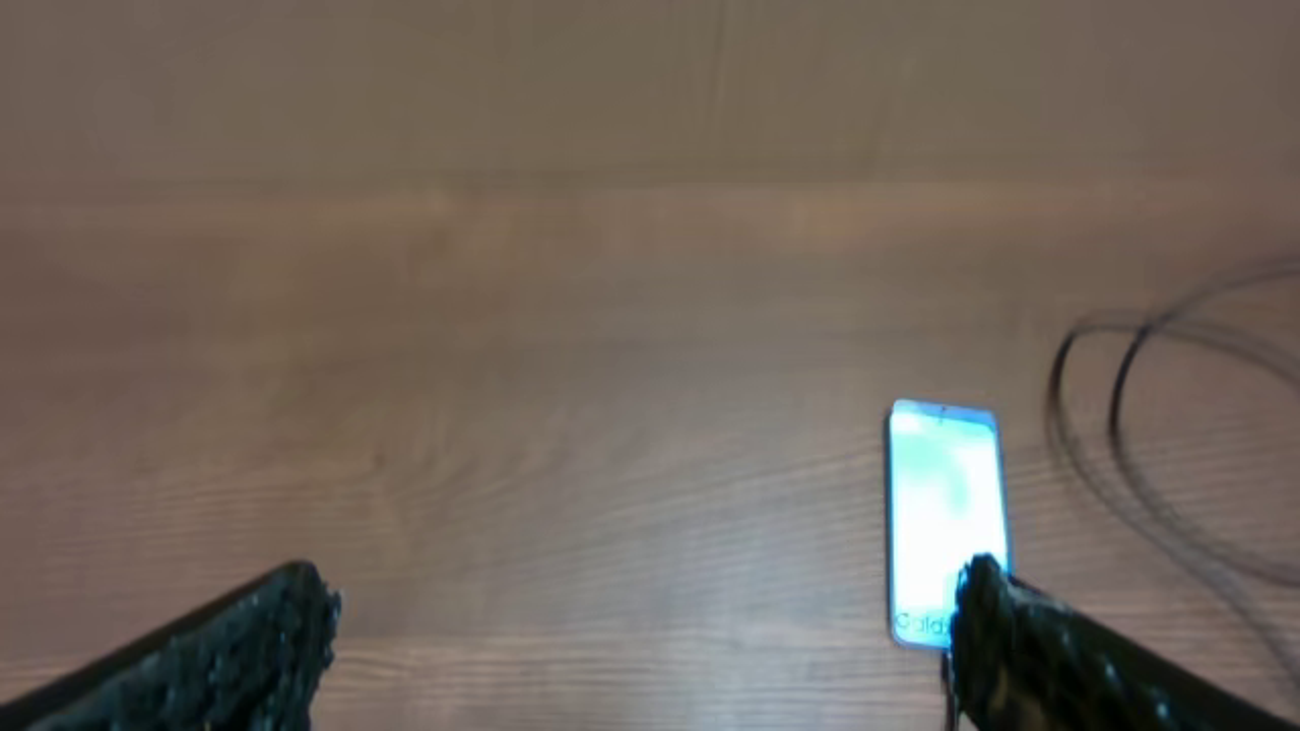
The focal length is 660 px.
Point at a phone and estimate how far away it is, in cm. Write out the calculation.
Location: (945, 508)
Endpoints: (888, 525), (1005, 522)
Apparent size = sqrt((1005 - 888)^2 + (525 - 522)^2) = 117 px
True size ≈ 7.8 cm
Depth = focal length * true size / apparent size = 660 * 7.8 / 117 = 44.0 cm
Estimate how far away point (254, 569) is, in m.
0.414
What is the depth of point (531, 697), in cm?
38.0
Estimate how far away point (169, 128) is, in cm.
52.8
